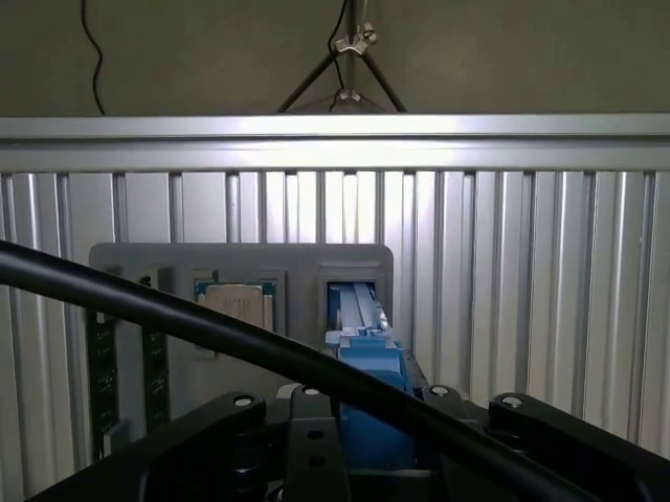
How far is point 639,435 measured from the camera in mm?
287

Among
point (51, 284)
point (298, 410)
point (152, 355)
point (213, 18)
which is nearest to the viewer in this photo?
point (51, 284)

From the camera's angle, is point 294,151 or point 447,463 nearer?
point 447,463

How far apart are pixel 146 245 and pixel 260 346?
232mm

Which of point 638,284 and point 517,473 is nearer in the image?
point 517,473

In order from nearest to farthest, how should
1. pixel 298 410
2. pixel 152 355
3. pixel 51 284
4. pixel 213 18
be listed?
pixel 51 284 → pixel 298 410 → pixel 152 355 → pixel 213 18

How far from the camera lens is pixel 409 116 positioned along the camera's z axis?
0.275 metres

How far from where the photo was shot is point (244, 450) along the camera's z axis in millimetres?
99

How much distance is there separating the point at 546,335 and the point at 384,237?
0.131m

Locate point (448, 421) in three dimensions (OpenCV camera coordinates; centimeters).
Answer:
(2.3, 3.4, 8.3)

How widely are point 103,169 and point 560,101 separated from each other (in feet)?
3.930

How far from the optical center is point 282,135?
27.7 centimetres

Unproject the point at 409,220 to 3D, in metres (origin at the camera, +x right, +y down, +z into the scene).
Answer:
(0.051, -0.024, 0.280)

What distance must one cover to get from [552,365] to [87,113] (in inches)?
49.55

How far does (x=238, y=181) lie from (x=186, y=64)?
1004 millimetres

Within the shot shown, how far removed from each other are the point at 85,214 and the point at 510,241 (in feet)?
0.959

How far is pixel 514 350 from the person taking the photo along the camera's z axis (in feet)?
0.932

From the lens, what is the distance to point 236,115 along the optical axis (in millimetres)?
276

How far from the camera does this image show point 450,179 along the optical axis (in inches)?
10.92

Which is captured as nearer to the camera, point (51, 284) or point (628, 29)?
point (51, 284)

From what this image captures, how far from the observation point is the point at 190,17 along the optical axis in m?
1.103

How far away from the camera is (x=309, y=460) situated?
77 mm

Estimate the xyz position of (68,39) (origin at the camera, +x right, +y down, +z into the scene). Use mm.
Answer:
(-724, -589, 1108)
